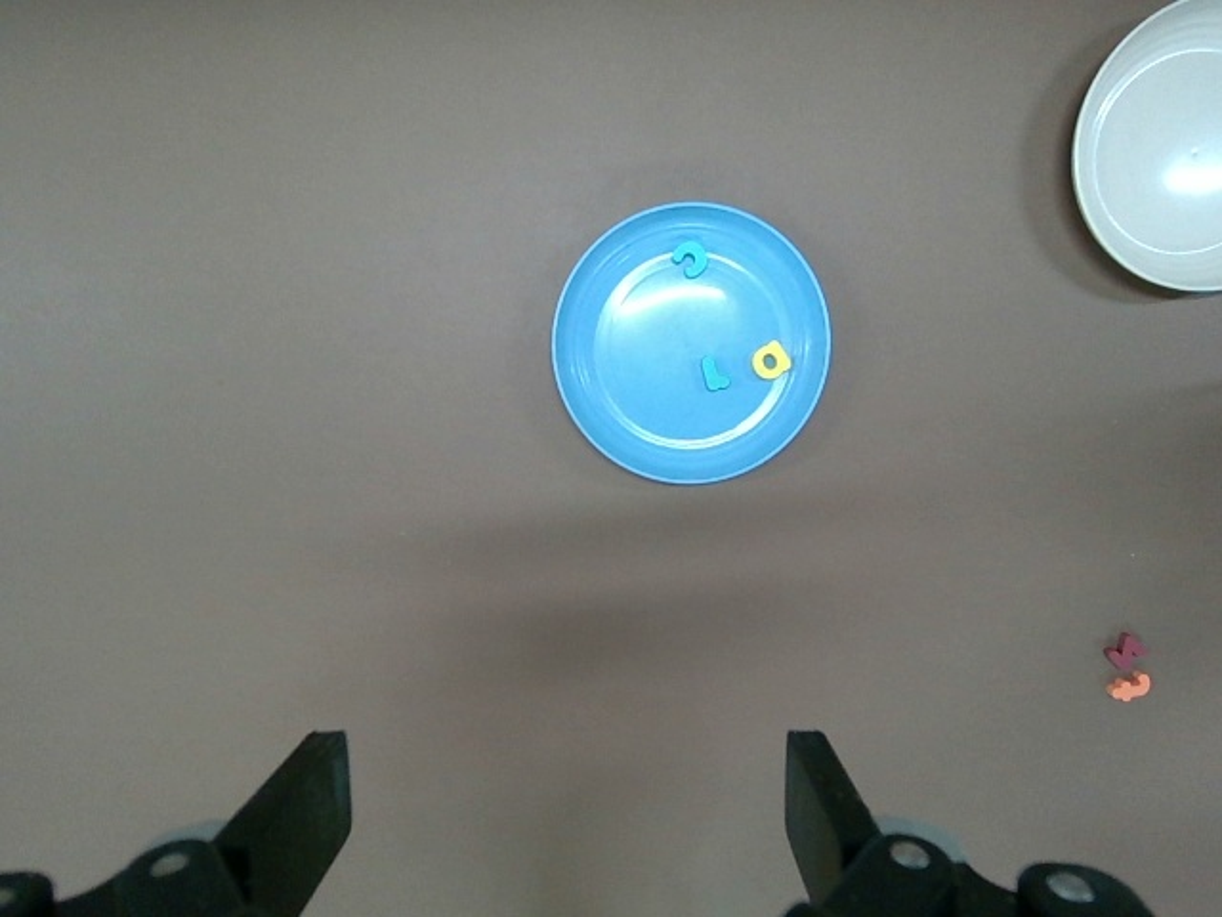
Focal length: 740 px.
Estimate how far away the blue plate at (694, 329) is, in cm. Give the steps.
Real span ≈ 19.8 cm
Edge pixels: (691, 203), (691, 482)
Span in pixels = 482 - 203 = 279 px
Depth = focal length × real span / span in pixels = 740 × 19.8 / 279 = 52.5 cm
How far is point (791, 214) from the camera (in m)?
0.54
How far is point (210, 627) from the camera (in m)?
0.58
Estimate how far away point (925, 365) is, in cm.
55.2
